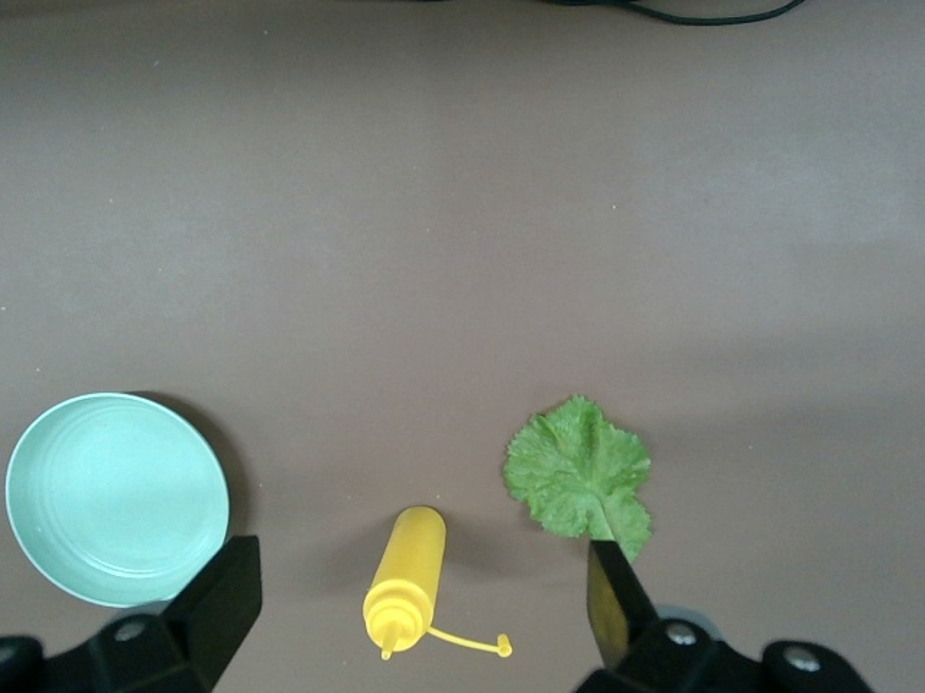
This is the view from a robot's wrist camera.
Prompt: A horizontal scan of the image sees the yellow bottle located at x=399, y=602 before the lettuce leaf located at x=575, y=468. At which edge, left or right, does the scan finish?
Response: right

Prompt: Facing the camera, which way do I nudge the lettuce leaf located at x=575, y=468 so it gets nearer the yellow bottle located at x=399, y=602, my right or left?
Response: right

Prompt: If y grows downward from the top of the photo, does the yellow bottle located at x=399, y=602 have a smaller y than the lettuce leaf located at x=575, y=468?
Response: no

